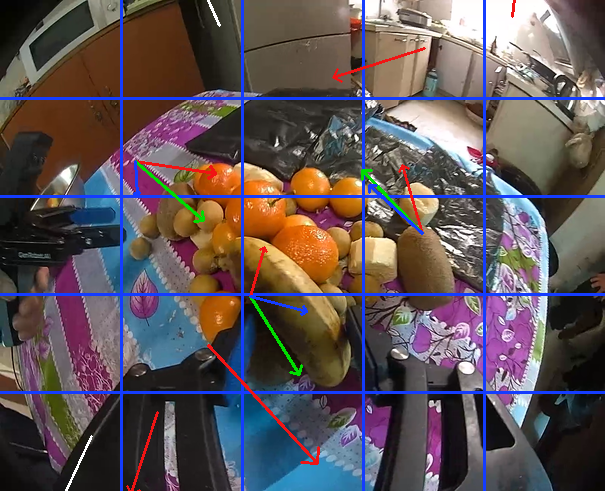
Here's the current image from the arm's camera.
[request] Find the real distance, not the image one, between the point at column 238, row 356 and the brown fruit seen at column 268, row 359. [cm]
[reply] 4.6
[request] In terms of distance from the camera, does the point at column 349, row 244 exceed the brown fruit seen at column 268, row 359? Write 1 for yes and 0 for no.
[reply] 1
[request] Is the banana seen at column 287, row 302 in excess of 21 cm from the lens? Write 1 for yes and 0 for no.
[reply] 0
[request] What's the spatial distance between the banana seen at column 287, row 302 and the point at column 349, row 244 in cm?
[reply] 8.8
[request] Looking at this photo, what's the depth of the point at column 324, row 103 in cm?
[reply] 31.2
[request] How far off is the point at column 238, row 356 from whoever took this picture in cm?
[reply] 8.0
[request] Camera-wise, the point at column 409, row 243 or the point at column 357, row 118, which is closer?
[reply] point at column 409, row 243
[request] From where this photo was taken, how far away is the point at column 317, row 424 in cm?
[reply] 12.4
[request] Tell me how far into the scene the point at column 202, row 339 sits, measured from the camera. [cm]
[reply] 16.4
